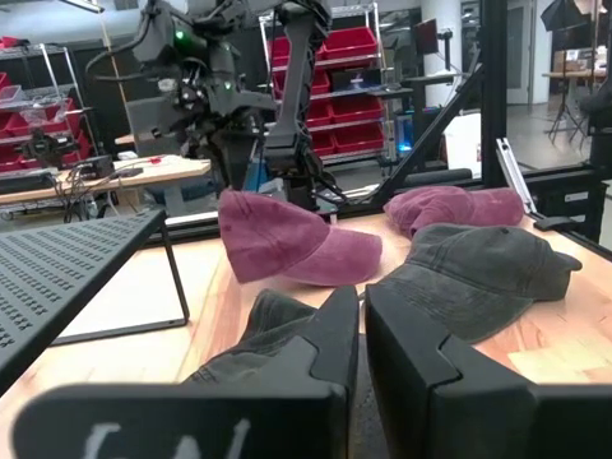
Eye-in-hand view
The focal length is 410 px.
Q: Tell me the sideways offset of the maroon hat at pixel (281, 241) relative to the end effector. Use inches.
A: 2.7 in to the left
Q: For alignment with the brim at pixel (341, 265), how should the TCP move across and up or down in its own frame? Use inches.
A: 0.3 in to the right; 6.4 in down
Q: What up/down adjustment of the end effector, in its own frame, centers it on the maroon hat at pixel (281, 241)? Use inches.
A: 5.1 in down
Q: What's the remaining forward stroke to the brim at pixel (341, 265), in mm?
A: 387 mm
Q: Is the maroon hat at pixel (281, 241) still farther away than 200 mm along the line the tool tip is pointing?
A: Yes
